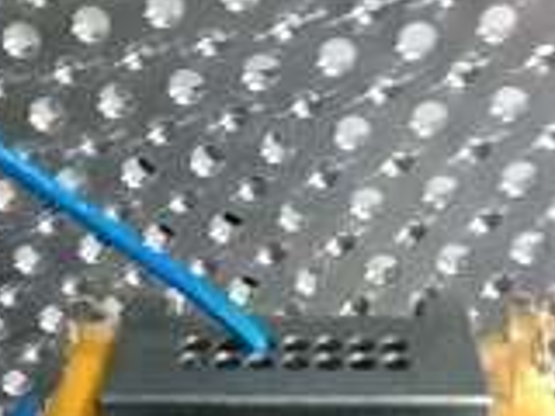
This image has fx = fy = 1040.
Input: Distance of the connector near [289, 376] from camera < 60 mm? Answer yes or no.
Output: No.
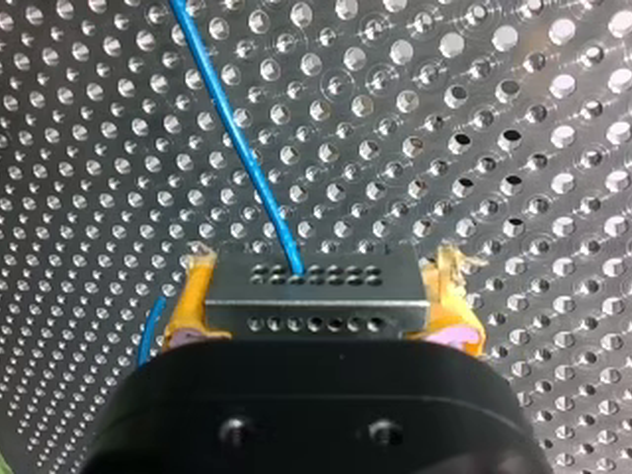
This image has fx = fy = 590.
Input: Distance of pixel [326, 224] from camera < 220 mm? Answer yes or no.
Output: No.
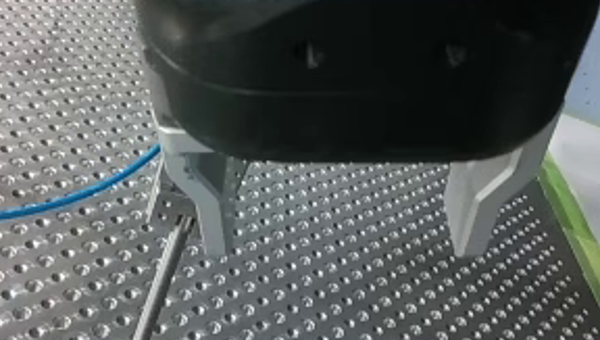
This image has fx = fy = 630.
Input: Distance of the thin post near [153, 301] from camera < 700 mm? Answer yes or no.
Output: Yes.
